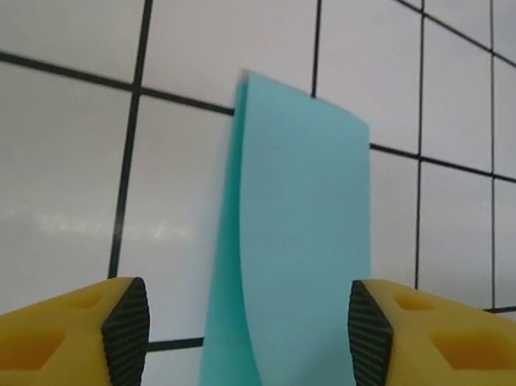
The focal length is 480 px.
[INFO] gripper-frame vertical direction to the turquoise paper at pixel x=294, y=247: Down.
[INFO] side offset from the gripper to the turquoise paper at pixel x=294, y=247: Right 2.4 centimeters.
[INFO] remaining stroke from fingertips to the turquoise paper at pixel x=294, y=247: 11.8 centimeters.
